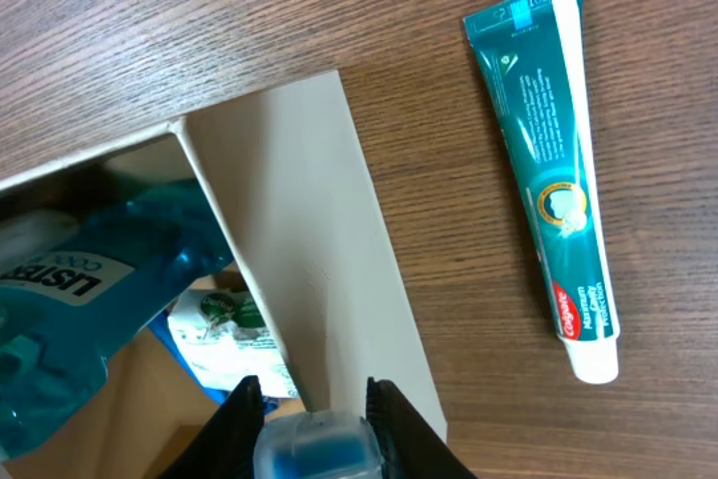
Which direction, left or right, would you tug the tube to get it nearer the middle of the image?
Left.
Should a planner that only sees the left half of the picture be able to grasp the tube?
No.
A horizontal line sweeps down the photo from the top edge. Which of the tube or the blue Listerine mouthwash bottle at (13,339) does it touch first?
The tube.
